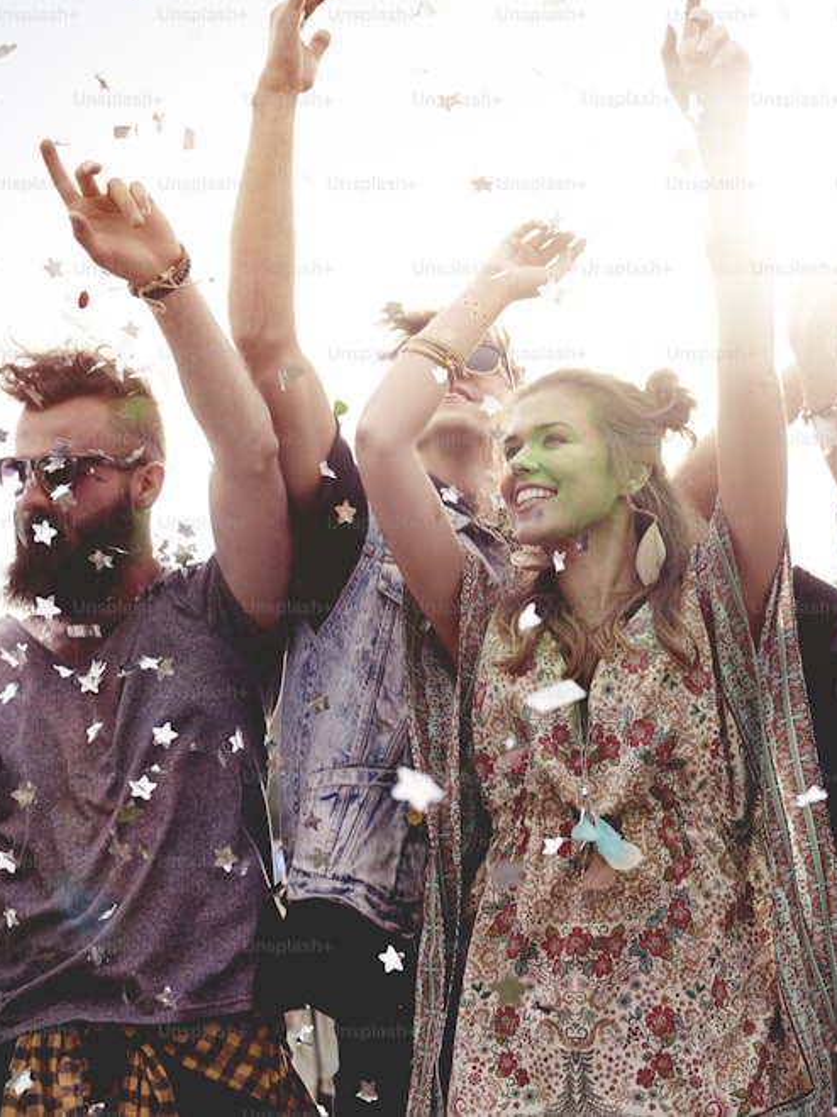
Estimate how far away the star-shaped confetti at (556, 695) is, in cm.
335.0
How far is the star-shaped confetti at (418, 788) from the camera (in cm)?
344.9
